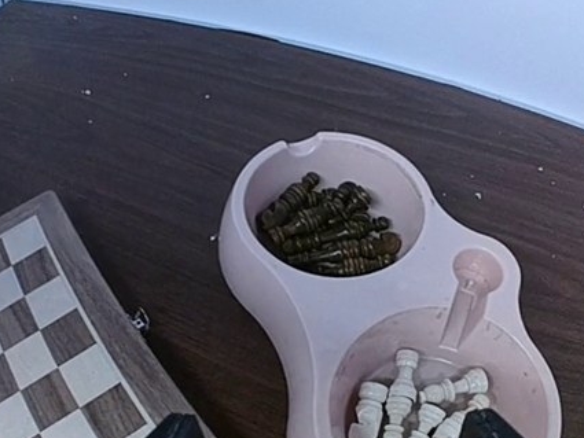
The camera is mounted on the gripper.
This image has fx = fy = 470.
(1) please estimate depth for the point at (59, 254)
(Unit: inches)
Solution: 12.0 in
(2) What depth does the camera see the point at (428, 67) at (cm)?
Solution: 51.6 cm
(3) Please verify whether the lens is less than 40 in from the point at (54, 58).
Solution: yes
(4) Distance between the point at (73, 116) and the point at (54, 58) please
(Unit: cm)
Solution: 14.3 cm
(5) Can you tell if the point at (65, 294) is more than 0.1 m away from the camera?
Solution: yes
